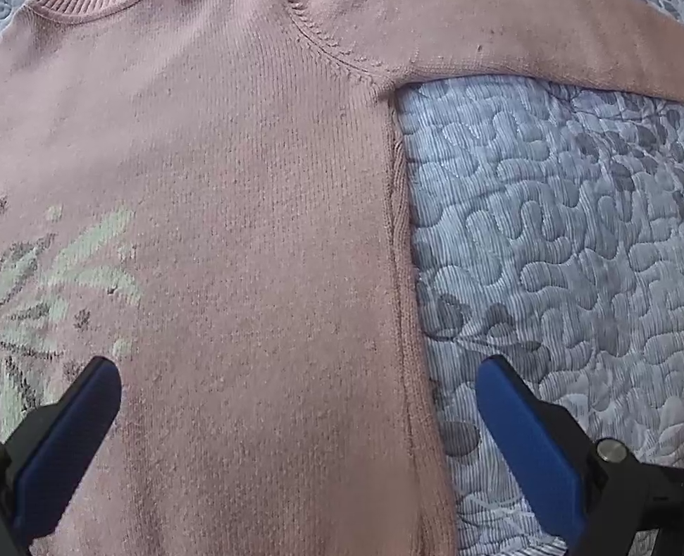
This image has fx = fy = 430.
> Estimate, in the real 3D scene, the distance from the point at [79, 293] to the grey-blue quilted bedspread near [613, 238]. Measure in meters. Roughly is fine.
0.34
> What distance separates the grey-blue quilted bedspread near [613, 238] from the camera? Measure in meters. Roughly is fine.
0.25
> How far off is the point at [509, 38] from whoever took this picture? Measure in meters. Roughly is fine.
0.28
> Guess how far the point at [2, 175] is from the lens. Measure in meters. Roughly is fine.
0.25
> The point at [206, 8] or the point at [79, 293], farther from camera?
point at [206, 8]
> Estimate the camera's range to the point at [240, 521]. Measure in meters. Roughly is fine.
0.20
